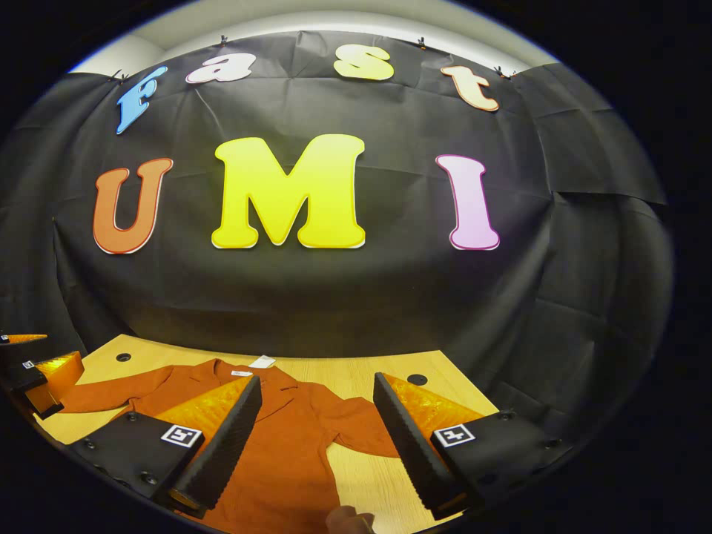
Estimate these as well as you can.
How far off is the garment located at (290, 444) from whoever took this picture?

289mm

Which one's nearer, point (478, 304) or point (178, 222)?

Point (178, 222)

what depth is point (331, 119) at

487mm

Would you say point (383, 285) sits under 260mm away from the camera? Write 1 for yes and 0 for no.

0

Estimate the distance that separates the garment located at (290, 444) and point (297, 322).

347mm

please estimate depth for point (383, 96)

504mm

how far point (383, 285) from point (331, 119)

496mm

